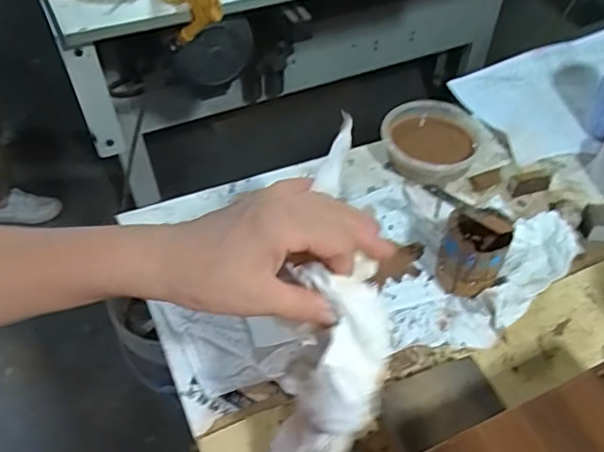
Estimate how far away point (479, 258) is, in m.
0.553
